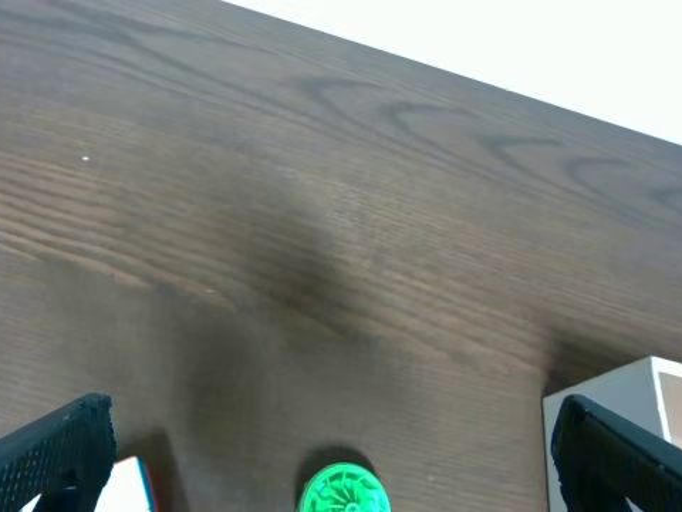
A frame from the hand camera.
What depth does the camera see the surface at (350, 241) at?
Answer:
Approximately 38.0 centimetres.
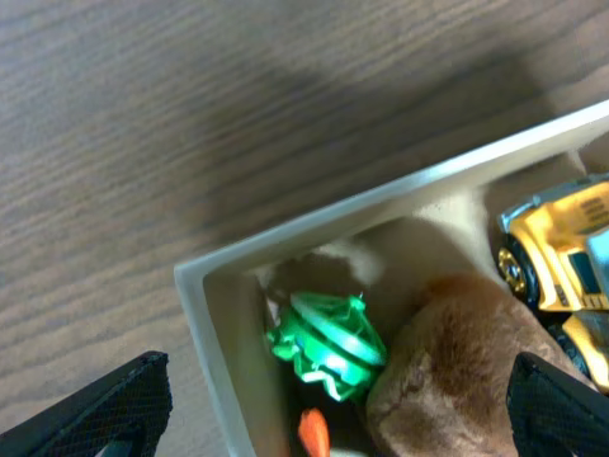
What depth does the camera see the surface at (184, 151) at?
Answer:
Approximately 22.9 centimetres.
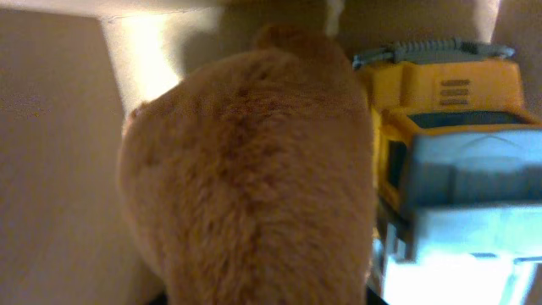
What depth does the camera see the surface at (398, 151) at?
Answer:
Approximately 8.1 centimetres.
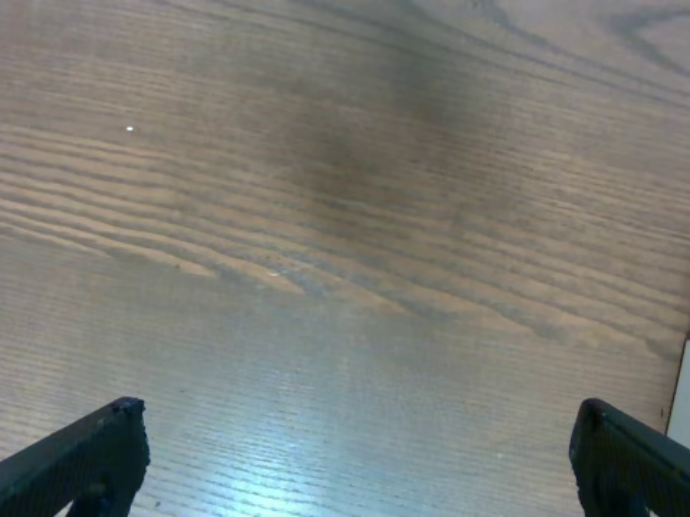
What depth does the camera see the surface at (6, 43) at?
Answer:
Approximately 34.8 centimetres.
